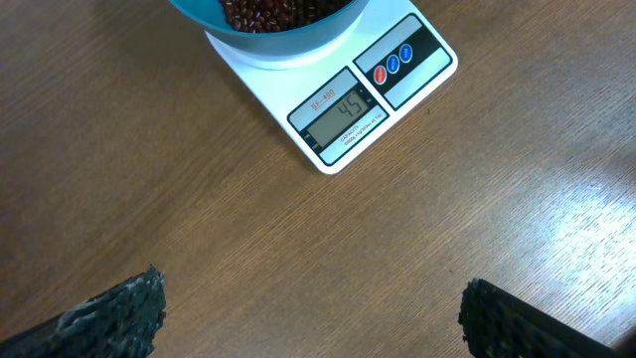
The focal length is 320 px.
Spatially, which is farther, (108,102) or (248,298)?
(108,102)

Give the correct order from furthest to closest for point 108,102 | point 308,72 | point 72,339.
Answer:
point 108,102, point 308,72, point 72,339

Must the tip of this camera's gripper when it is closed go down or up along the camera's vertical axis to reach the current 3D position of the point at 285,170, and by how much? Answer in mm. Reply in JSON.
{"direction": "up", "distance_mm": 42}

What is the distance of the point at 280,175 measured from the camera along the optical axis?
0.934ft

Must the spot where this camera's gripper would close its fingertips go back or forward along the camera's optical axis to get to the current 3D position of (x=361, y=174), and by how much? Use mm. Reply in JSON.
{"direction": "forward", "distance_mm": 186}

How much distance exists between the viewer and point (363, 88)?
0.270 m

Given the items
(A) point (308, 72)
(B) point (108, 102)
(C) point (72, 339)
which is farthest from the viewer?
(B) point (108, 102)

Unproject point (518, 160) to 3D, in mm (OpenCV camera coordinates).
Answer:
(172, -17, 276)

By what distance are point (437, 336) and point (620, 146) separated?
225 mm

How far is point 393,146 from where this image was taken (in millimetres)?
283

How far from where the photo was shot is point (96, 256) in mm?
285

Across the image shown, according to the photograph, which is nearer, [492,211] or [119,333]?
[119,333]

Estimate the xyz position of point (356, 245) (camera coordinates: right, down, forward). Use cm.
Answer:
(3.2, 5.5, 27.5)

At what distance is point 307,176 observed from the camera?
0.284m

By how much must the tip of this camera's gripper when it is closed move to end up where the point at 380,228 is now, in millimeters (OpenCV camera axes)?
(53, 7, 180)

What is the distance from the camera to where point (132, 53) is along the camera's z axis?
0.307 meters

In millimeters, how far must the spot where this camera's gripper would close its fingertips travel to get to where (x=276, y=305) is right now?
194

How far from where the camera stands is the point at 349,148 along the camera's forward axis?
10.59 inches

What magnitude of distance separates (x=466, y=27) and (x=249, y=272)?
0.293 meters

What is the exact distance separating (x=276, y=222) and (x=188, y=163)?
0.317ft

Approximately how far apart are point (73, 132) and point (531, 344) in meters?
0.370

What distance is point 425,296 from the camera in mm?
267

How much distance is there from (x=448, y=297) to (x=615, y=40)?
272 mm

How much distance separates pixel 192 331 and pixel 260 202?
0.124 metres

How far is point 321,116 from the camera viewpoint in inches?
10.58

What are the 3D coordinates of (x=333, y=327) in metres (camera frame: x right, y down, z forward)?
(0.012, 0.123, 0.268)

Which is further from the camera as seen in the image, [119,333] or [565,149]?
[565,149]
